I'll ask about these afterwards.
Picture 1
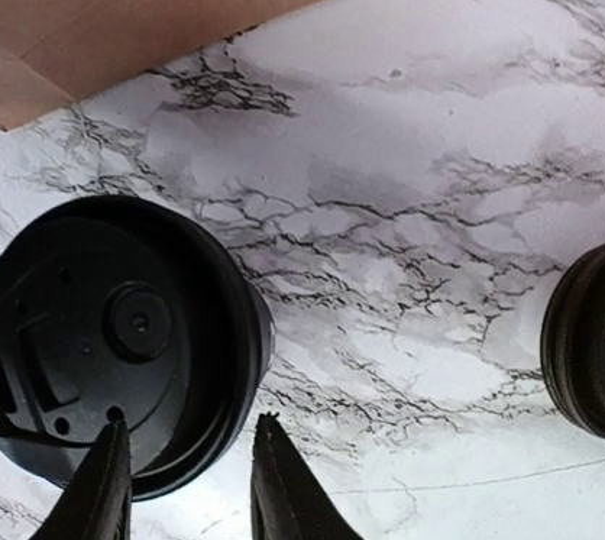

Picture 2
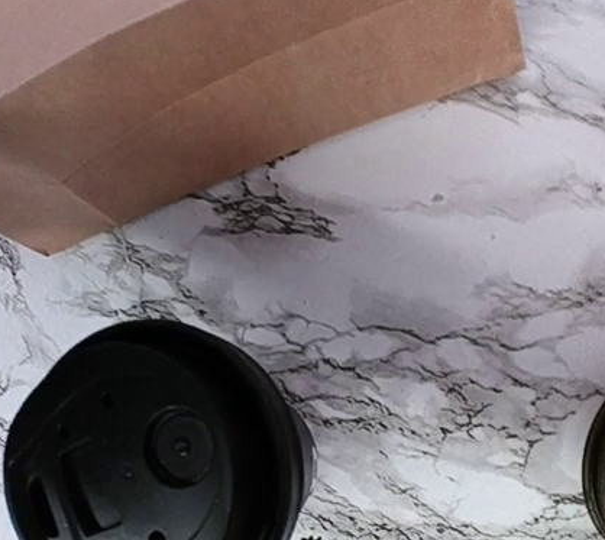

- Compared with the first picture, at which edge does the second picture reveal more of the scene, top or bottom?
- top
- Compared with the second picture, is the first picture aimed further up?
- no
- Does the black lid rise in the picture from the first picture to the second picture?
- no
